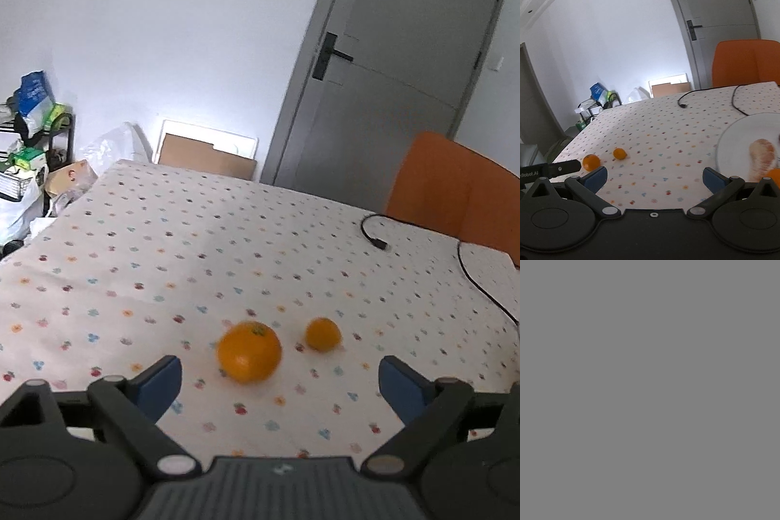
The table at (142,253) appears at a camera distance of 30cm.
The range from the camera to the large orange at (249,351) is 20cm.
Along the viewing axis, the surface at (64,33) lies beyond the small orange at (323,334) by 105cm.
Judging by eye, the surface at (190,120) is 158cm from the camera.
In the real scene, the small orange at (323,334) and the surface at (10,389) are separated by 21cm, point to point.
